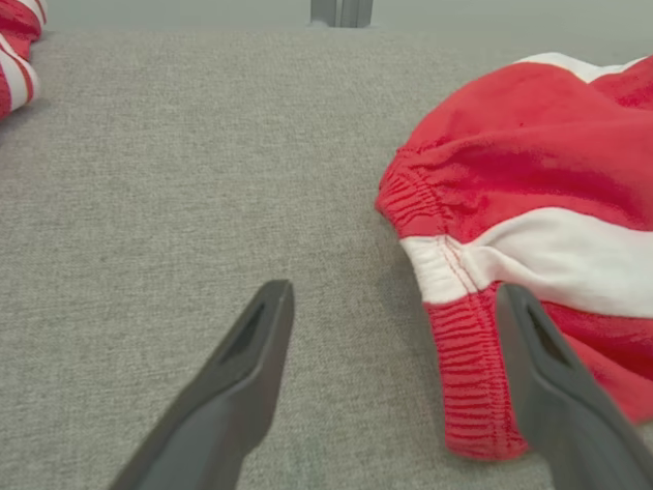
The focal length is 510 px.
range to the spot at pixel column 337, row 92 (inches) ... 11.1
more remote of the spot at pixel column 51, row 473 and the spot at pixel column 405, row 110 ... spot at pixel column 405, row 110
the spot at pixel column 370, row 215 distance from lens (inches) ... 8.3
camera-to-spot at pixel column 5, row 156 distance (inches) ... 8.9
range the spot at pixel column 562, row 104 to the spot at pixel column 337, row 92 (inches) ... 4.6
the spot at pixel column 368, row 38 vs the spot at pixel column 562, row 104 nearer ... spot at pixel column 562, row 104
